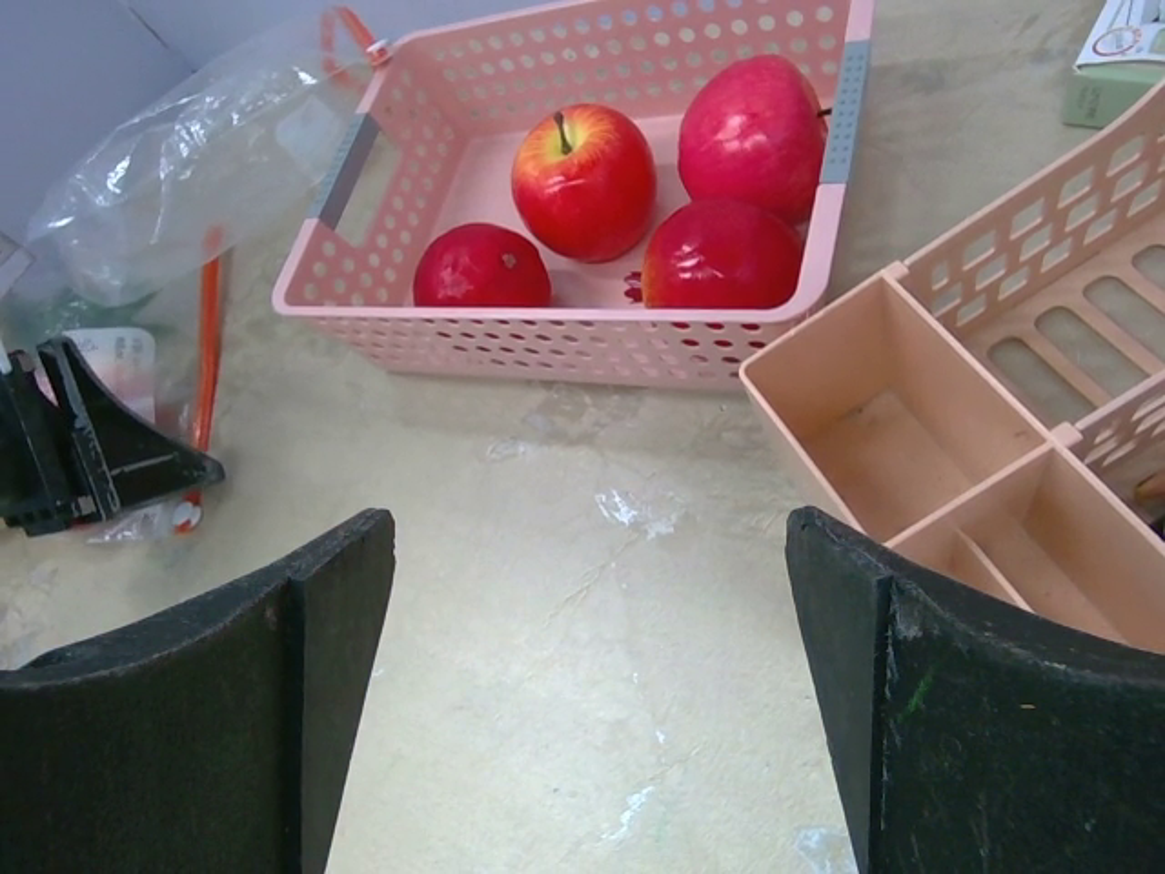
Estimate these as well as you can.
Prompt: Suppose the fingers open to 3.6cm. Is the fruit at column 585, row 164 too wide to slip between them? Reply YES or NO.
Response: YES

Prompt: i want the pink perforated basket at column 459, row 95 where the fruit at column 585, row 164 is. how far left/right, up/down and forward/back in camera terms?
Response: right by 8.6cm, down by 9.4cm, back by 11.7cm

